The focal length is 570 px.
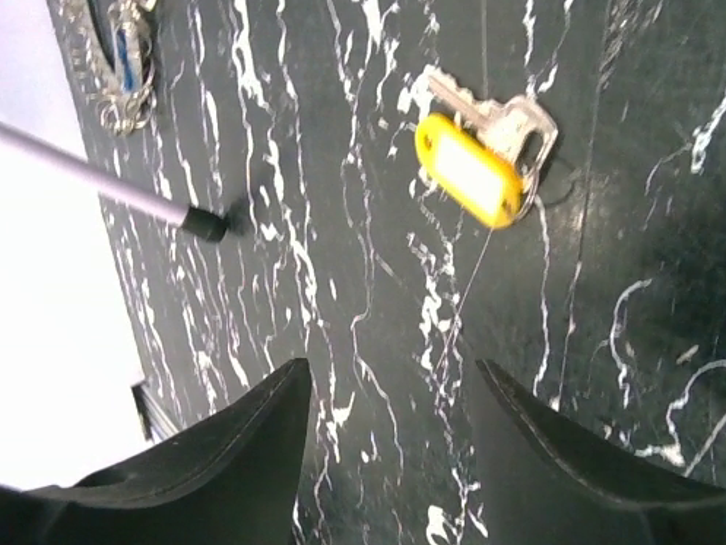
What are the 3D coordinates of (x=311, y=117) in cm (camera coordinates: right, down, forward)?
(-2.2, -6.7, 25.4)

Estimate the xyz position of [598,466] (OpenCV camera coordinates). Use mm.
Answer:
(33, 27, 77)

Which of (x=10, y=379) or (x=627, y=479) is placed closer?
(x=627, y=479)

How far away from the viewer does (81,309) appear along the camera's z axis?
27.67 inches

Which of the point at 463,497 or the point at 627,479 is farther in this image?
the point at 463,497

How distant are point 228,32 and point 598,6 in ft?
0.680

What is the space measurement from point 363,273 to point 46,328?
57.5 centimetres

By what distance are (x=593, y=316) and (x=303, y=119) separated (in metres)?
0.158

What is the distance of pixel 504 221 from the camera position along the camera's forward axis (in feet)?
0.581

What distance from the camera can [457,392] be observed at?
22.4 centimetres

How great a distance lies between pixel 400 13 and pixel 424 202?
0.063 m

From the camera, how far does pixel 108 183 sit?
1.067 feet

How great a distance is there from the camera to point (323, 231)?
27.4 cm

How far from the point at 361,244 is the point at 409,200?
0.042 m

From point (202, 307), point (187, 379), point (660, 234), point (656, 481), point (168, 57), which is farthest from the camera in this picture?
point (187, 379)

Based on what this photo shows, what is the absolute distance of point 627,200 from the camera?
0.145m

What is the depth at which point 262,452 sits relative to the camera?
0.096m

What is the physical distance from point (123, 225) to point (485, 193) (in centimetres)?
49.6

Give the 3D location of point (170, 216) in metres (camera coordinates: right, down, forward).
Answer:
(-0.113, -0.032, 0.346)

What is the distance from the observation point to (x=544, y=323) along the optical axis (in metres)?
0.178

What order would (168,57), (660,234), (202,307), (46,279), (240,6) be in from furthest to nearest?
(46,279)
(202,307)
(168,57)
(240,6)
(660,234)

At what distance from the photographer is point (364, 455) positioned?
12.05 inches

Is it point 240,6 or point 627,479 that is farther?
point 240,6
